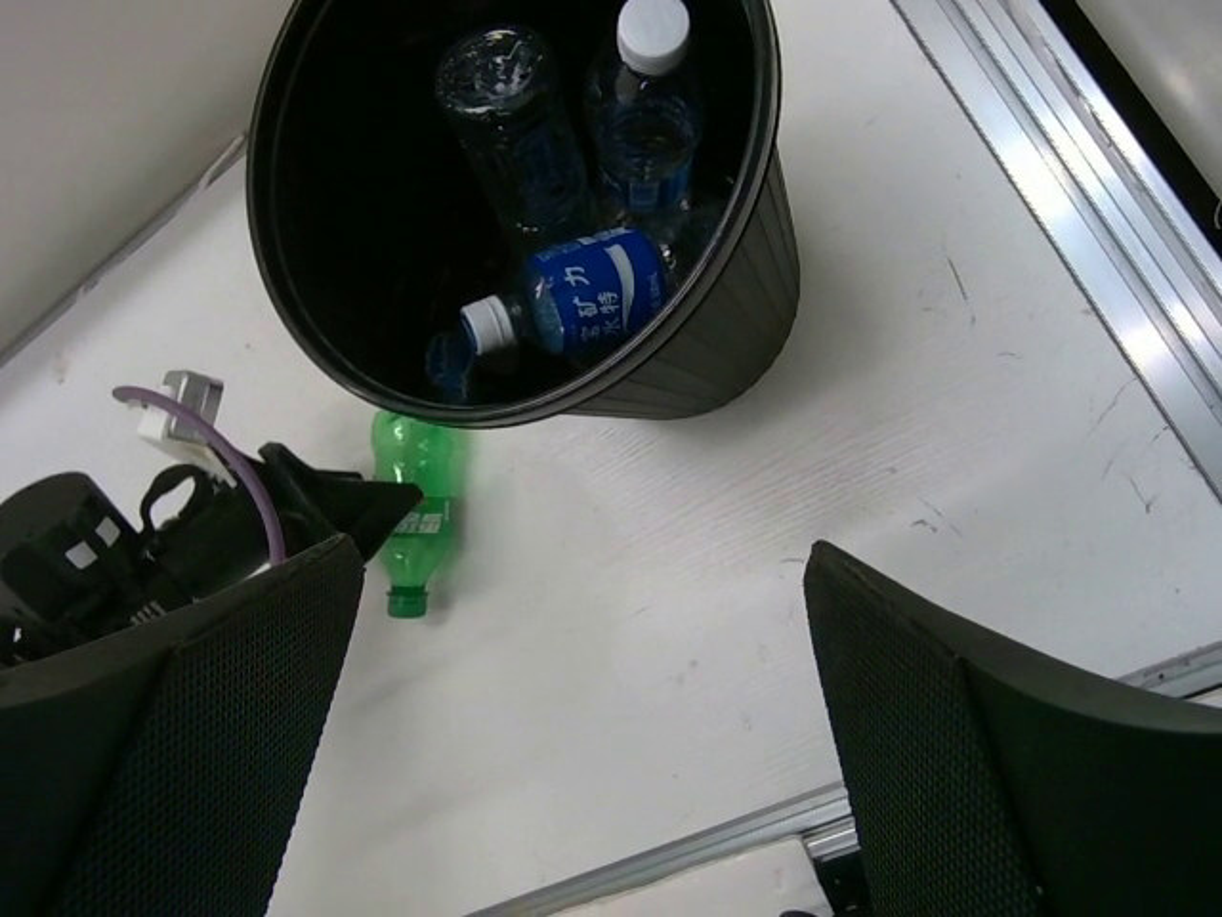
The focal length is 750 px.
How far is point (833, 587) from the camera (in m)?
0.131
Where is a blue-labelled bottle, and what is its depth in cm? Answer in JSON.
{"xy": [642, 90], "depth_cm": 33.8}
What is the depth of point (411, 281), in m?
0.415
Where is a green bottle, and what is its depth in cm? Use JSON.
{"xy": [417, 453], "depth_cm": 56.5}
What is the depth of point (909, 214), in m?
0.485
